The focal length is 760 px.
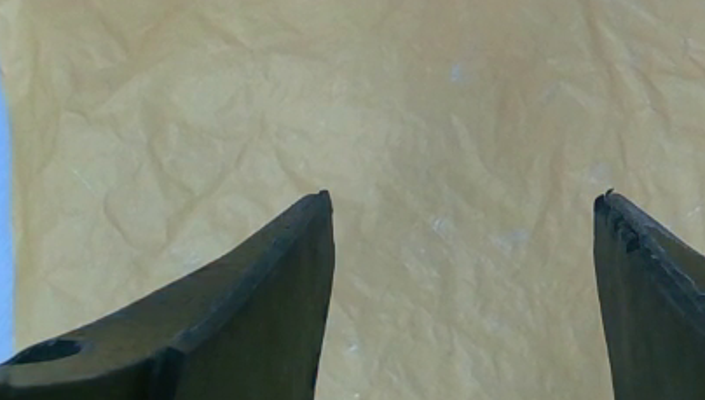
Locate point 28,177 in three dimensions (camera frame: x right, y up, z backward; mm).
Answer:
(-135, 11, -345)

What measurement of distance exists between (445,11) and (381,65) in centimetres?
4.0

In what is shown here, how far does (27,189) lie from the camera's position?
345 millimetres

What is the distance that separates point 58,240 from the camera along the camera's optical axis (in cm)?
33.7

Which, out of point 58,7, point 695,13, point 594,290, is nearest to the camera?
point 594,290

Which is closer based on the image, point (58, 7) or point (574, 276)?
point (574, 276)

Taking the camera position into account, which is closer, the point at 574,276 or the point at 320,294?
the point at 320,294

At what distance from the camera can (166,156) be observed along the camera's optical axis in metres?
0.34

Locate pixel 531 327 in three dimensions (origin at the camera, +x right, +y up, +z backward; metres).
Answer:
(0.072, -0.051, -0.302)

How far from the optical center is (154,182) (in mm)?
336

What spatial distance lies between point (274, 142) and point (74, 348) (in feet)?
0.84

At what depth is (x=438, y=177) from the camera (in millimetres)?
323

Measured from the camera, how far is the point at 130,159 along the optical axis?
0.34 meters

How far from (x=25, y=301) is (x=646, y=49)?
0.937 ft

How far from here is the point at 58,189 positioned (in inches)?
13.38

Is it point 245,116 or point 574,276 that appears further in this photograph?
point 245,116

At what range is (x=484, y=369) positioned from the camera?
30.1cm

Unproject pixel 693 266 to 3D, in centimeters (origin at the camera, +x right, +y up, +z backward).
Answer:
(4.7, -0.9, -10.0)

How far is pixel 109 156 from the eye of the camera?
339mm

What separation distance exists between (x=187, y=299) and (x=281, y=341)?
0.063ft

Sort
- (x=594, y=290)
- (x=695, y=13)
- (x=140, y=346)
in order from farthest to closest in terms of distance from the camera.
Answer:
(x=695, y=13) → (x=594, y=290) → (x=140, y=346)

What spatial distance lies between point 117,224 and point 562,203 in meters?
0.19

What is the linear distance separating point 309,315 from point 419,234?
0.19 metres
